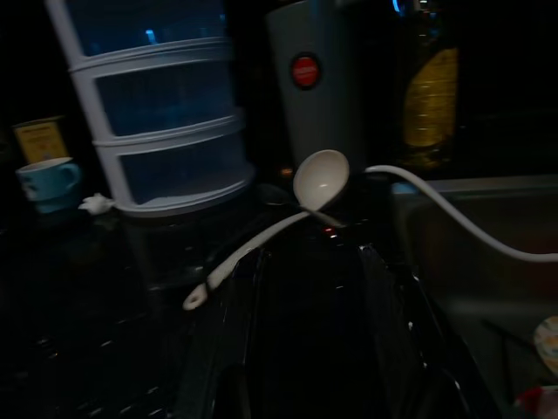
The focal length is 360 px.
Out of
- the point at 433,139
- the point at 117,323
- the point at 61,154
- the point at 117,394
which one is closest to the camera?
the point at 117,394

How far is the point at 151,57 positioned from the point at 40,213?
339 mm

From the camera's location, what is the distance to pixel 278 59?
0.472 meters

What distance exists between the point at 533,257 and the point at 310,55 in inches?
15.15

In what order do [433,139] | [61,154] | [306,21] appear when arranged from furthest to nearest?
[61,154], [433,139], [306,21]

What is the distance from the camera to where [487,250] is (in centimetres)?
48.6

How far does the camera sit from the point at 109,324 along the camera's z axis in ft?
0.922

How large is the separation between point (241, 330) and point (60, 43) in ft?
1.642

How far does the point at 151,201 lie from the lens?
0.508 meters

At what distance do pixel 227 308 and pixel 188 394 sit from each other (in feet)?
0.064

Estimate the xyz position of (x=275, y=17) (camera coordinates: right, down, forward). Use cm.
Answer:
(-0.6, -24.2, 44.6)

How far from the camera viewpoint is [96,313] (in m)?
0.298

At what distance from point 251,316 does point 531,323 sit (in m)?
0.567

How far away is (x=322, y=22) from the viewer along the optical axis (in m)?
0.429

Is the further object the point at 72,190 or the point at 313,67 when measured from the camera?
the point at 72,190

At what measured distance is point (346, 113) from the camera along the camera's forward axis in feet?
1.565

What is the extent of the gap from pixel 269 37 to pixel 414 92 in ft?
0.722

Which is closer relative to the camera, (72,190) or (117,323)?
(117,323)

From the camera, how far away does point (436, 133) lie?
0.514 m

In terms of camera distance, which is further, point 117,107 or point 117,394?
point 117,107

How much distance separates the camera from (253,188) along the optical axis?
0.531m

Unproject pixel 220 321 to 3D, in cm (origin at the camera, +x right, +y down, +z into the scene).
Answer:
(-1.2, 2.3, 7.2)

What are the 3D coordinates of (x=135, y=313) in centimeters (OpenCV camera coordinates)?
(-12.0, 8.7, 29.0)
